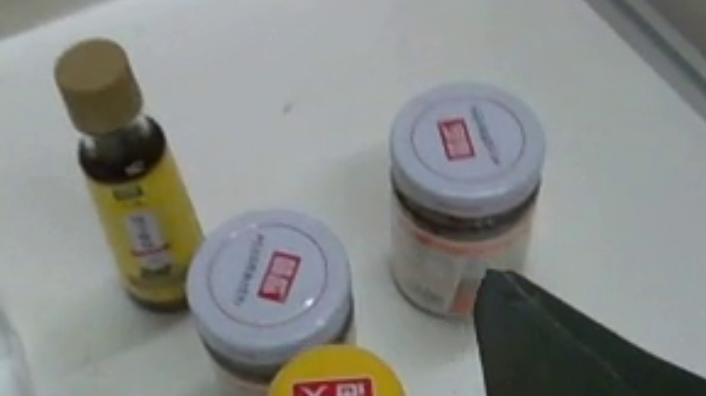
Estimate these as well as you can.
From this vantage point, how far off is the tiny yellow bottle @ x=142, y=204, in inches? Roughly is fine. Roughly 16 inches.
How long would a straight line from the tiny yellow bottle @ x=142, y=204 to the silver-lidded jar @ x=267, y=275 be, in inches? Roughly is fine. Roughly 3 inches.
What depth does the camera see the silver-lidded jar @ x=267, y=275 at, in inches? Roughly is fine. Roughly 14 inches.
